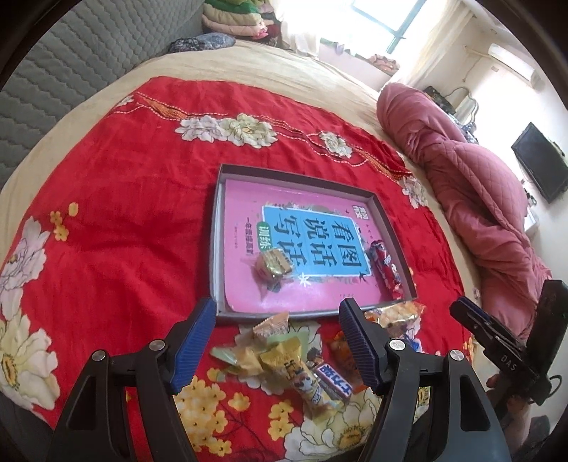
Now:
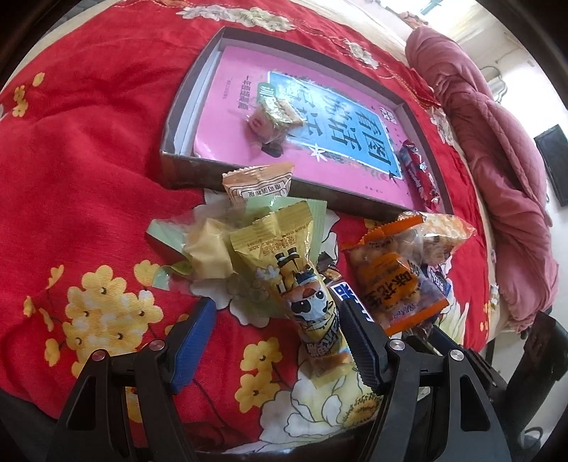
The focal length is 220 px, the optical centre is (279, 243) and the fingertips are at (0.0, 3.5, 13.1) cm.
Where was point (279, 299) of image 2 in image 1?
[287, 382]
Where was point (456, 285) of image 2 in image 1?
[424, 341]
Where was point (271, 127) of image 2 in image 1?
[271, 276]
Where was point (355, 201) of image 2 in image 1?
[331, 315]
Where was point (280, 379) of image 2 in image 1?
[293, 421]
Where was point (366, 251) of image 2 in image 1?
[339, 342]
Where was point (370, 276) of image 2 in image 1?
[343, 357]
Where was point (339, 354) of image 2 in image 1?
[324, 404]
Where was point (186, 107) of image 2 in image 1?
[214, 267]
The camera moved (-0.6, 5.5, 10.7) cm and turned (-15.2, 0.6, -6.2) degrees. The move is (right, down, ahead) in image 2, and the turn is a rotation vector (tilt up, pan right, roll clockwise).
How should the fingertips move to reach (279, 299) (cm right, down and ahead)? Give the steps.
Same point in image 1: (287, 382)
Lens distortion: too large to triangulate
Depth by eye ≈ 10.3 cm
Right of the camera = (x - centre x) · depth / focal length = (279 - 279) · 10.3 / 220 = 0.0 cm
Down from the camera = (y - centre y) · depth / focal length = (299 - 243) · 10.3 / 220 = 2.6 cm
From the fingertips = (right, down, depth) - fingertips = (0.0, 2.6, 10.3) - (0.0, 3.5, 13.1) = (0.0, -0.9, -2.8) cm
Would the fingertips close on that exact spot? maybe
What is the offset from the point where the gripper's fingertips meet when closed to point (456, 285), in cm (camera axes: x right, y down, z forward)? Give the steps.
Same point in image 1: (424, 341)
Lens distortion: too large to triangulate
Depth by eye ≈ 21.5 cm
Right of the camera ≈ 23.2 cm
Down from the camera ≈ 5.5 cm
From the fingertips = (right, down, depth) - fingertips = (23.2, 5.5, 21.5) - (0.0, 3.5, 13.1) = (23.2, 2.0, 8.4) cm
Would the fingertips close on that exact spot? no
